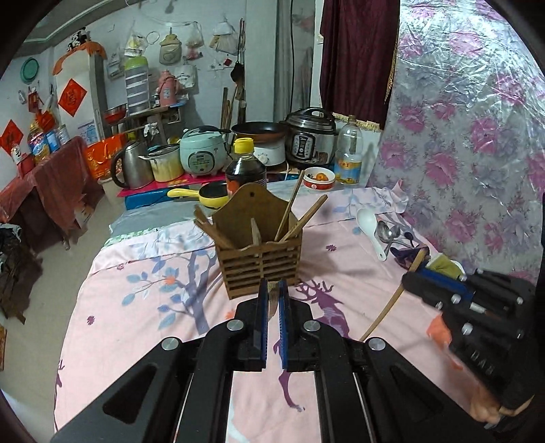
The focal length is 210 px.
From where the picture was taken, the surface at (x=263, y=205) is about 15 inches away.
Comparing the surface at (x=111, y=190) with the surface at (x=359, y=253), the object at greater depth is the surface at (x=111, y=190).
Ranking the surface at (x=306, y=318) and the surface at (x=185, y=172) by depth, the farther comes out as the surface at (x=185, y=172).
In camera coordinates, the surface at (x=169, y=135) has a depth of 71 inches.
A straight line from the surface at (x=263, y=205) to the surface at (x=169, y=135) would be 79 inches long.
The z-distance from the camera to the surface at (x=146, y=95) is 56 inches.
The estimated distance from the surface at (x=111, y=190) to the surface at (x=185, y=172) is 48 inches.
